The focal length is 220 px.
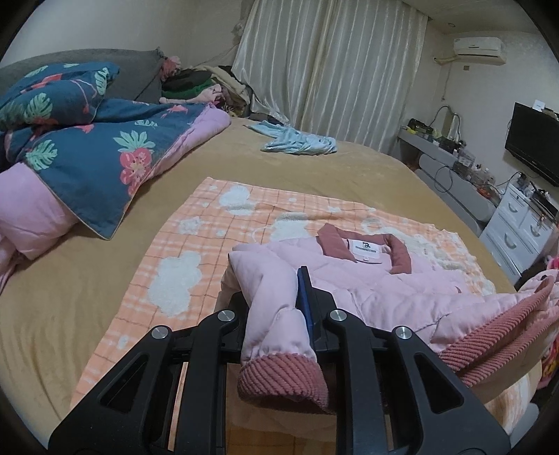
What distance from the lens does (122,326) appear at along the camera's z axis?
234 mm

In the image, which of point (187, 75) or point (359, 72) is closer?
point (187, 75)

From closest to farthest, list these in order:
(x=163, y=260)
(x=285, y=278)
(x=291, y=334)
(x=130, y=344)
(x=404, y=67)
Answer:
(x=291, y=334) < (x=285, y=278) < (x=130, y=344) < (x=163, y=260) < (x=404, y=67)

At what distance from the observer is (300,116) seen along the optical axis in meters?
2.384

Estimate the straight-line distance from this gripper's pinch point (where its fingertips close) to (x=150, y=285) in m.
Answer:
0.298

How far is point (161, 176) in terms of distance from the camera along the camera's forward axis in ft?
2.027

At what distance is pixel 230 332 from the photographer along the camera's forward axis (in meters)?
0.075

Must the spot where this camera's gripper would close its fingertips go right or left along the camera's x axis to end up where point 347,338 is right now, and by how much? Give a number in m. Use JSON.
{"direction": "right", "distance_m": 0.024}

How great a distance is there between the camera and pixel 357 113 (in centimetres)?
231.5

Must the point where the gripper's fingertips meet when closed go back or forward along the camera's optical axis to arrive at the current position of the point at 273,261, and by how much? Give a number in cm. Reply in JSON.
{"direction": "back", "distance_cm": 2.6}

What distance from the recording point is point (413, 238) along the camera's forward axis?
0.575m

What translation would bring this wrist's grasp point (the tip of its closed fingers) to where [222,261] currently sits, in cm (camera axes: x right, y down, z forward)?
(-10.7, 3.9, 26.5)

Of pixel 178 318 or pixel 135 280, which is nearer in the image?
pixel 178 318

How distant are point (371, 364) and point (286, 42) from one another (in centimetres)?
277.2

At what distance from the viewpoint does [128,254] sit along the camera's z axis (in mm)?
355

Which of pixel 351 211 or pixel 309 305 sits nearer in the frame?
pixel 309 305

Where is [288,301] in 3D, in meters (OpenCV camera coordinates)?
(0.004, 0.032, 0.084)

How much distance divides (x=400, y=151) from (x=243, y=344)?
316.7 centimetres

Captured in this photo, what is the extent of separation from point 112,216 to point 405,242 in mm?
775

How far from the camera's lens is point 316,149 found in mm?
1054

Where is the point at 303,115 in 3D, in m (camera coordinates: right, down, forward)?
(0.297, -1.297, 2.370)

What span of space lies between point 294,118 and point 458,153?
1.991 meters

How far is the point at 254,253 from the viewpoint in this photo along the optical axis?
0.110 metres

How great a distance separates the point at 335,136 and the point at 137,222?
8.475ft

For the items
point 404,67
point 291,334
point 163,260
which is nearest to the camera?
point 291,334

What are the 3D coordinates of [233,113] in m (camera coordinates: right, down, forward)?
(-0.465, -1.107, 1.943)

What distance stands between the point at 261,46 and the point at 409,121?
214.9 centimetres
